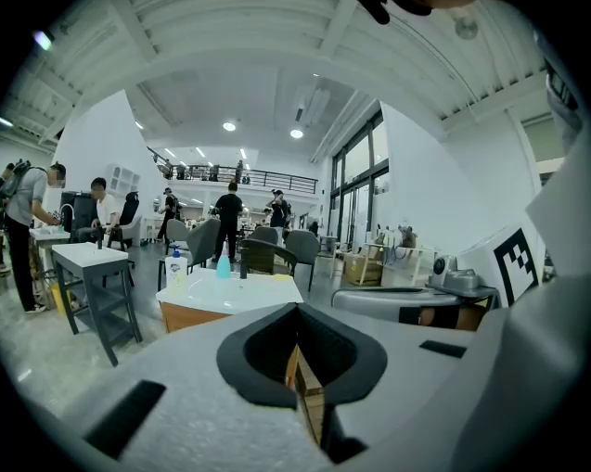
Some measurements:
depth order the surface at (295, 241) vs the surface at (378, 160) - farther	surface at (378, 160)
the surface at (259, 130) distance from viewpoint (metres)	5.17
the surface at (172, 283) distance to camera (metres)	0.45
